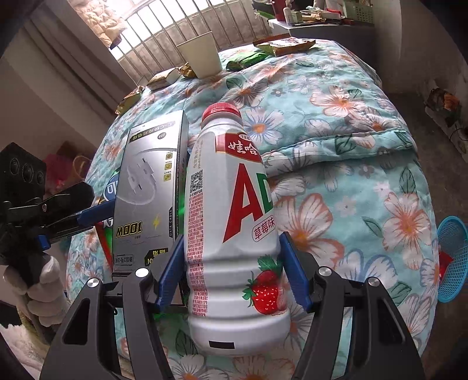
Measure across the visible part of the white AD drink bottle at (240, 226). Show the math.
Actual size ≈ 5.2 cm
Edge pixels: (184, 235), (274, 222)
Size in the image = √((274 - 184)² + (235 - 222)²) = 91 px
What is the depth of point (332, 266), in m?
0.115
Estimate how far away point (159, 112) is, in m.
0.277
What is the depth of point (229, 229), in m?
0.090
